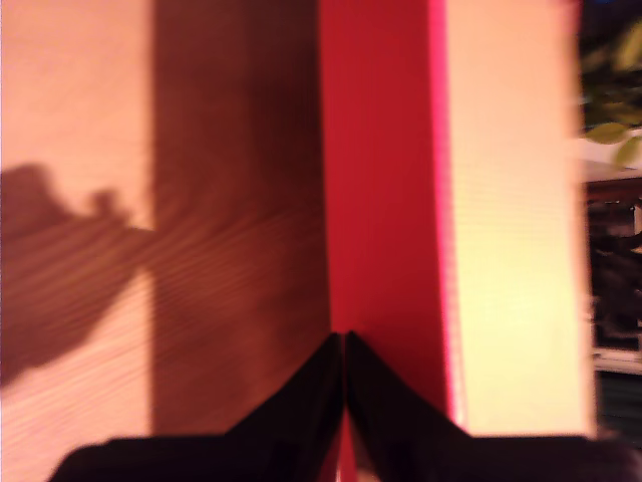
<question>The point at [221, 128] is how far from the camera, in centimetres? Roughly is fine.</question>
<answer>24cm</answer>
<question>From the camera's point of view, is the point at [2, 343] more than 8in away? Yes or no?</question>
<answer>no</answer>
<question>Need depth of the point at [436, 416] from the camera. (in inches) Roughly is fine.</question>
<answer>3in</answer>
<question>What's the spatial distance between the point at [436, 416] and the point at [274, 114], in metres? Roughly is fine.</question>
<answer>0.22m</answer>
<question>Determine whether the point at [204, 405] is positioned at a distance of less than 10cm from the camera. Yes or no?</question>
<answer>no</answer>
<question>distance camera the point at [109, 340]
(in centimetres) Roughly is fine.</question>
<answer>19cm</answer>
